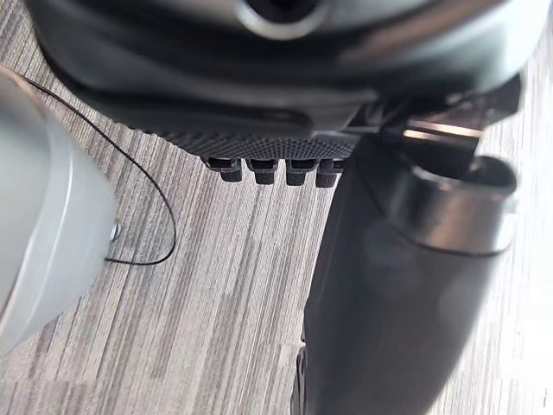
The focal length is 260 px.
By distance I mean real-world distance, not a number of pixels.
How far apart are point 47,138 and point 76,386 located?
526mm

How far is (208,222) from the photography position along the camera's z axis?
609mm

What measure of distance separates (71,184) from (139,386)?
1.651ft

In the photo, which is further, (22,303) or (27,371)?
(27,371)

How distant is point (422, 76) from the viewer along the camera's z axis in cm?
4.0

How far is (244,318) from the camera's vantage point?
655 mm

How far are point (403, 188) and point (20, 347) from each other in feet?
2.244

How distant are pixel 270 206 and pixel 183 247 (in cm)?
23.9

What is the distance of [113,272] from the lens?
51.7cm

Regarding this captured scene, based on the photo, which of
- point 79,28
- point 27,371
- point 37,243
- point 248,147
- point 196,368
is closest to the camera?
point 79,28

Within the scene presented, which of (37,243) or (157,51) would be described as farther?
(37,243)

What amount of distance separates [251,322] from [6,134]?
1.976ft

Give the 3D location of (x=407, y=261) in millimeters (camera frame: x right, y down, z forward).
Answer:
(21, 7, 44)

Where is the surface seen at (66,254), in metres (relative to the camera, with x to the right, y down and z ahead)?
(-0.213, 0.033, 0.246)

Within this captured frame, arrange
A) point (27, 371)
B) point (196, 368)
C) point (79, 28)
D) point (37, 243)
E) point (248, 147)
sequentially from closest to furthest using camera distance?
point (79, 28) < point (248, 147) < point (37, 243) < point (27, 371) < point (196, 368)

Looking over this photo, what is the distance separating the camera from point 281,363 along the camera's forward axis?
0.705 meters

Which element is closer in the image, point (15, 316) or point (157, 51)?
point (157, 51)

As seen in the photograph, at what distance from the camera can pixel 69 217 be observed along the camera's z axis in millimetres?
236

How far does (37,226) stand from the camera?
0.640ft

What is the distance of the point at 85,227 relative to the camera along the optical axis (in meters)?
0.275

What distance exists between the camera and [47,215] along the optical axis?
20.4cm

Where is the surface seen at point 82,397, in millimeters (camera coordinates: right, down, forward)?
(-398, 344, 488)

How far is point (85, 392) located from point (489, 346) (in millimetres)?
1596
